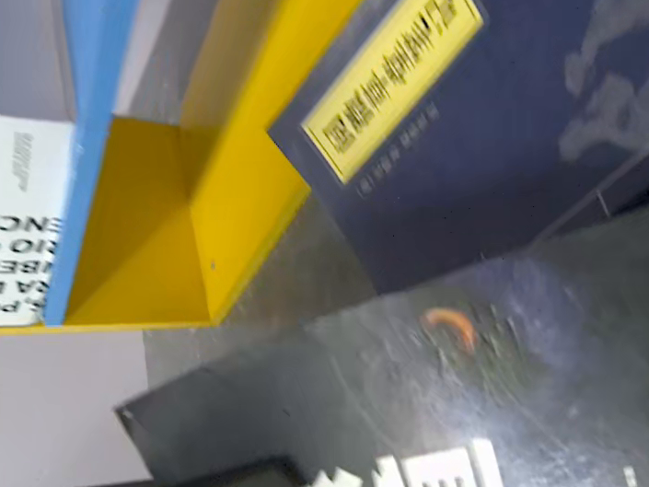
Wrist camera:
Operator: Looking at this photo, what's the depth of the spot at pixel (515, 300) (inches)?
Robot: 6.8 in
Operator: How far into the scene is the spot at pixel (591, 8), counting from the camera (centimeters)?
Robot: 19.6 cm
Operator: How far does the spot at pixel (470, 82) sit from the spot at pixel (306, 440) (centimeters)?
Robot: 13.7 cm
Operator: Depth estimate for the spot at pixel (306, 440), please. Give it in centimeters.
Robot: 20.1 cm
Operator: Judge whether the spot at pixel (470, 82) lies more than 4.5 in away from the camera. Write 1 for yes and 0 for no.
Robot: 1
